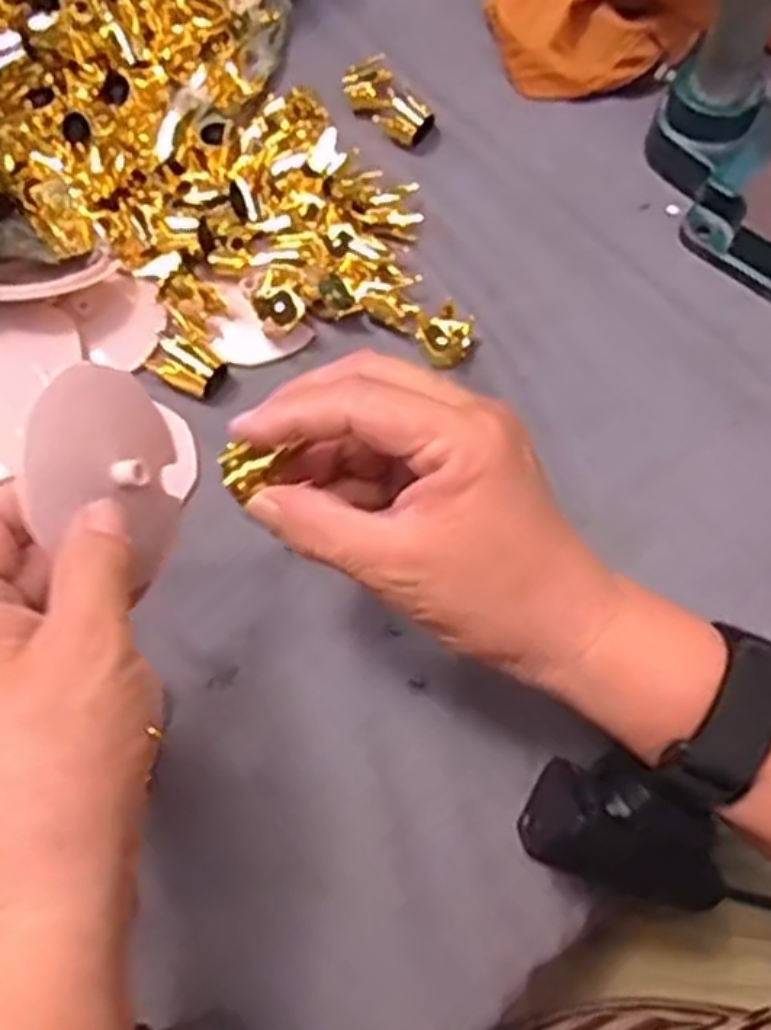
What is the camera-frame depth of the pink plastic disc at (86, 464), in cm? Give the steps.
Edge pixels: (133, 376), (134, 597)
Actual size parallel to the image plane ≈ 7.6 cm
Size in pixels = √((134 - 133)² + (597 - 376)²) = 221 px
Focal length ≈ 980 px
Depth = focal length × actual size / size in pixels = 980 × 7.6 / 221 = 33.7 cm
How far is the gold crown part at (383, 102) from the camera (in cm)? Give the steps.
Edge pixels: (349, 66), (420, 143)
Actual size parallel to the image plane ≈ 6.1 cm
Size in pixels = √((420 - 349)² + (143 - 66)²) = 105 px
Depth = focal length × actual size / size in pixels = 980 × 6.1 / 105 = 56.9 cm
